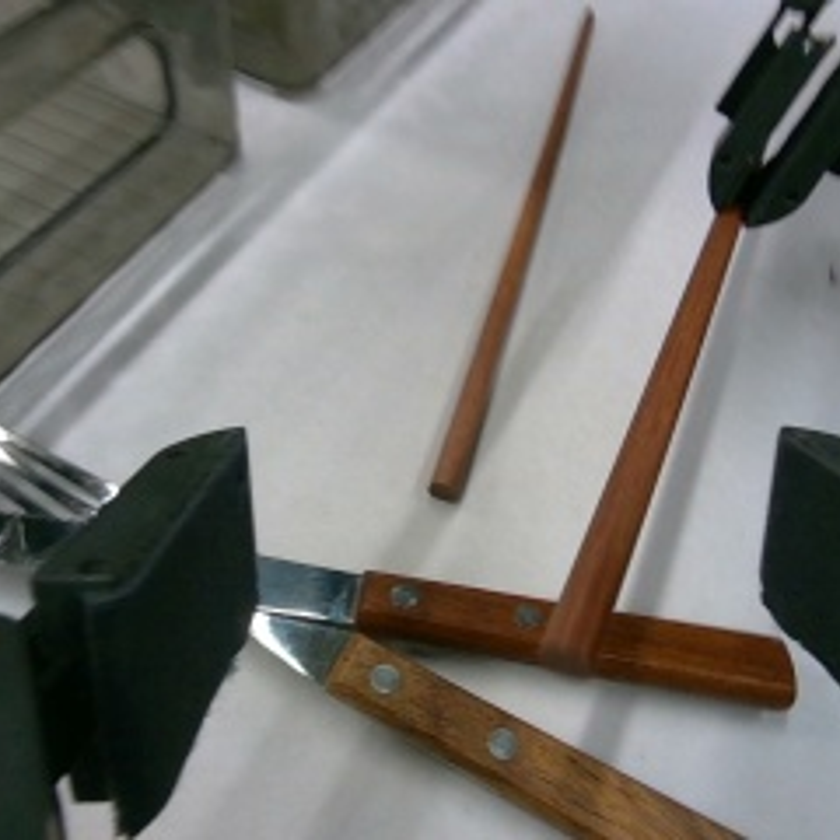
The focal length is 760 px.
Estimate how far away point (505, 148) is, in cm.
27.7
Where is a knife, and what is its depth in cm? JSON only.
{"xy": [687, 656], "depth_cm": 16.6}
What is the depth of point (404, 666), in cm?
15.6
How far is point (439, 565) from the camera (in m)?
0.18
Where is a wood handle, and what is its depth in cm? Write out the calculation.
Pixel: (537, 771)
Edges: (508, 797), (543, 732)
Size in the image = sqrt((543 - 508)**2 + (797 - 732)**2) = 74 px
True size ~ 1.4 cm
Depth = focal length * true size / size in the image = 760 * 1.4 / 74 = 14.4 cm
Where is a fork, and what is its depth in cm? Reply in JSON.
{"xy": [8, 477], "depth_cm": 18.0}
